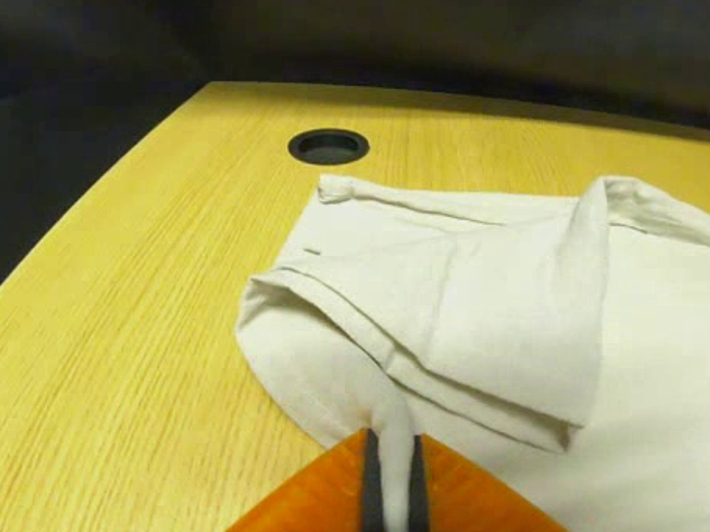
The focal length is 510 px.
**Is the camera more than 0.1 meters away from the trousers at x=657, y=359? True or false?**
true

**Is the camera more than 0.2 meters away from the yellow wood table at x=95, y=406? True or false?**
false

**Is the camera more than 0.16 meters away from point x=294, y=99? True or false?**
true

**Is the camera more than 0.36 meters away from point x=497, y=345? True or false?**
false

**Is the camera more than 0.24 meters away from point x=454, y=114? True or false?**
true

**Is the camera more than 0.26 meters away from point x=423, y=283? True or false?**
false

